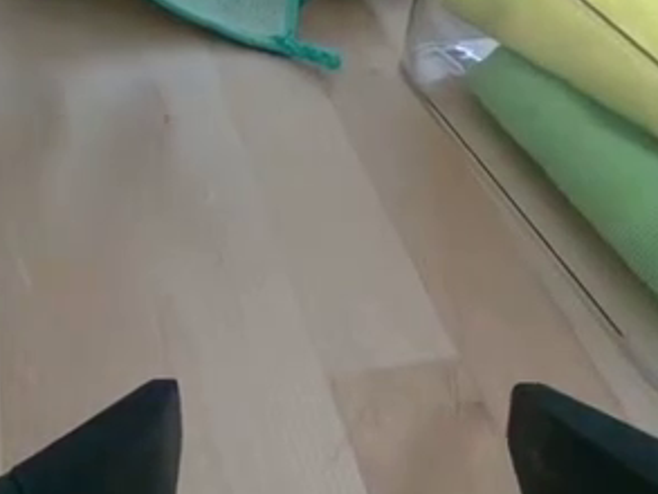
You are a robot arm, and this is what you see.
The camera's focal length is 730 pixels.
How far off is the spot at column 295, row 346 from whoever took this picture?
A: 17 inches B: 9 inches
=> B
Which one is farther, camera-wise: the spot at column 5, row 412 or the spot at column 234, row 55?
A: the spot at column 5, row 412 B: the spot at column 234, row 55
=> B
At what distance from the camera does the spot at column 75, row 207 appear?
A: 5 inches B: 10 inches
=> B
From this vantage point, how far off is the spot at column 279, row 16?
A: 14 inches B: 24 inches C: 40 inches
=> A
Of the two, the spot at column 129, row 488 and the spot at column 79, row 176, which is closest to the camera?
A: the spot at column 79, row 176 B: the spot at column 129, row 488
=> B
